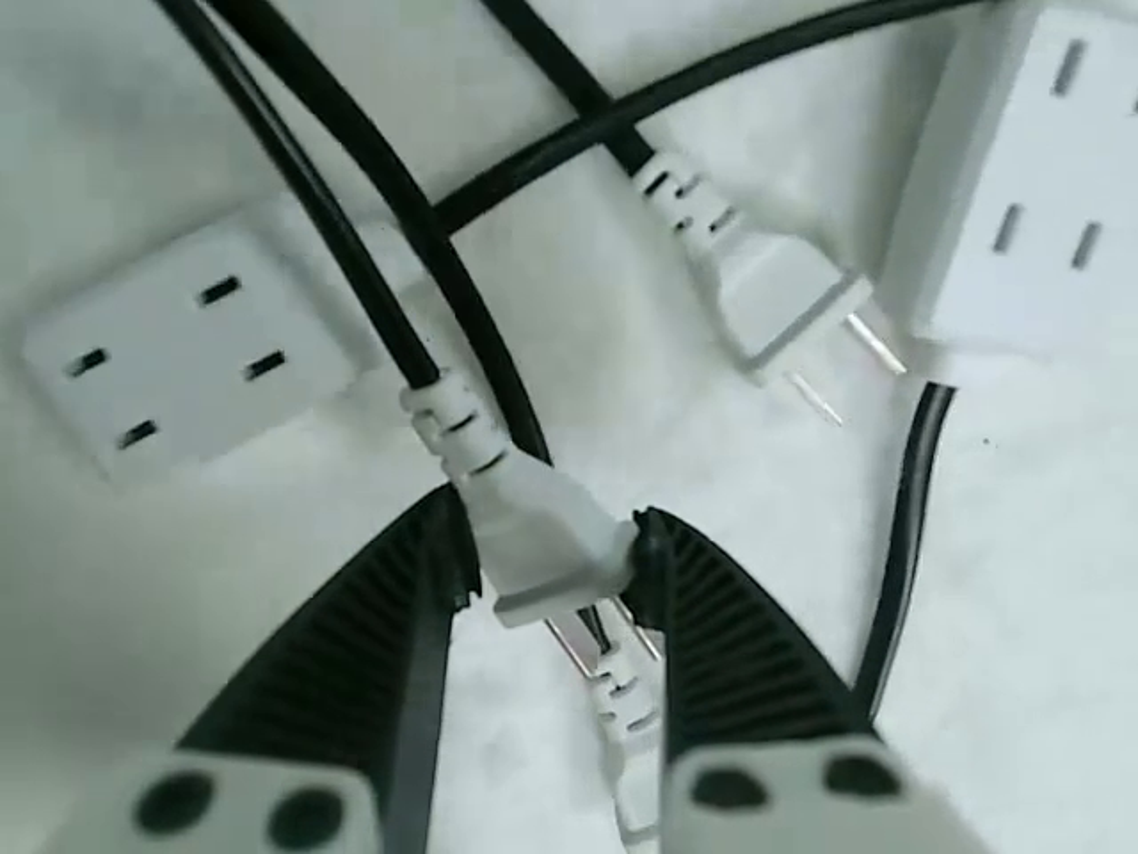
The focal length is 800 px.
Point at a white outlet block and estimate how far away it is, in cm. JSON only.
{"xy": [200, 347], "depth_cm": 12.3}
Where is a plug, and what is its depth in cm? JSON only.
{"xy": [772, 292], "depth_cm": 13.2}
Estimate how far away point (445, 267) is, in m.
0.127
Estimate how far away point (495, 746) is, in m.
0.165
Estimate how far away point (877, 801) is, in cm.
7.3
